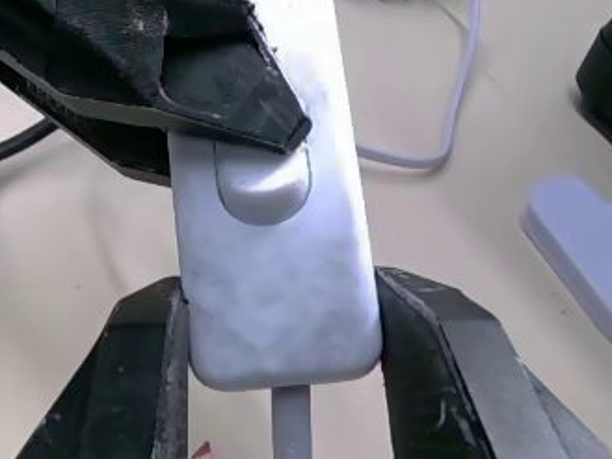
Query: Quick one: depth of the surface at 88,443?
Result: About 6.4 centimeters.
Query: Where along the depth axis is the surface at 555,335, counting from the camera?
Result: About 26.2 centimeters.
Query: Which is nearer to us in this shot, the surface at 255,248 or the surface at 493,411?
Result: The surface at 493,411.
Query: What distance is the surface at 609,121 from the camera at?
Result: About 35.5 centimeters.
